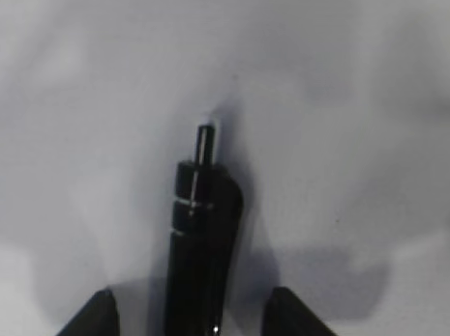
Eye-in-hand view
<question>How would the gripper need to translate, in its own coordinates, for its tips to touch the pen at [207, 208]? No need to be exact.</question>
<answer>Right: 0 cm, up: 3 cm and back: 1 cm.</answer>
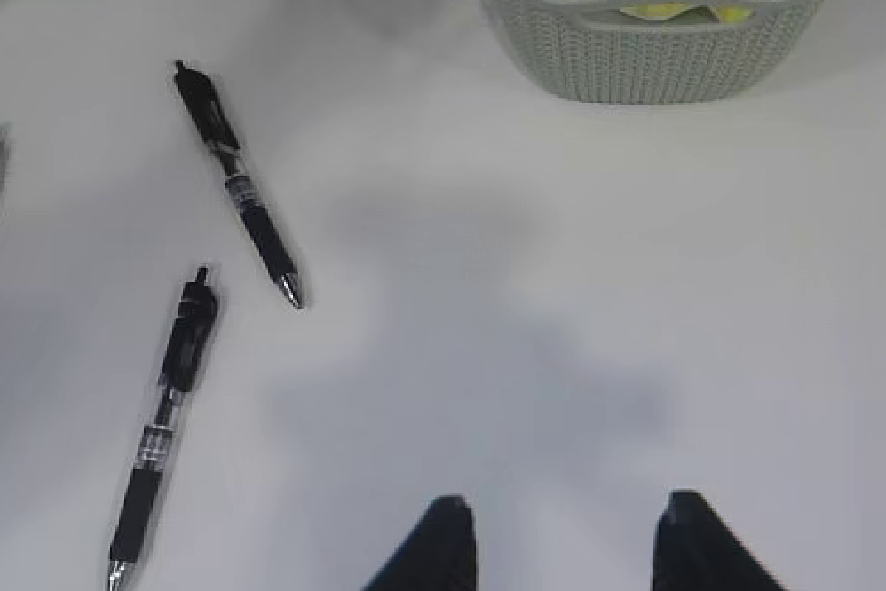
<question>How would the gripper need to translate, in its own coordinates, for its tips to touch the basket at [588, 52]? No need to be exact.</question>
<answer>Right: 2 cm, up: 3 cm and forward: 29 cm.</answer>
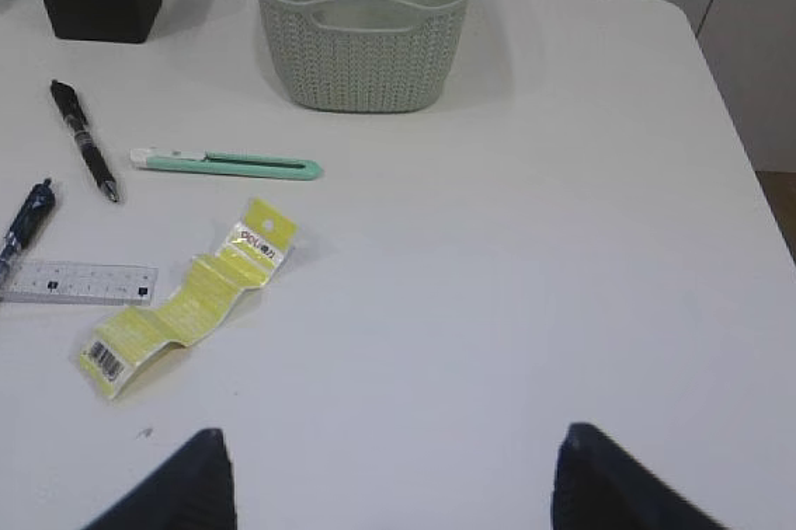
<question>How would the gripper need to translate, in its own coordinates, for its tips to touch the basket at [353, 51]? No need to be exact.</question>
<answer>Left: 2 cm, up: 3 cm and forward: 41 cm.</answer>
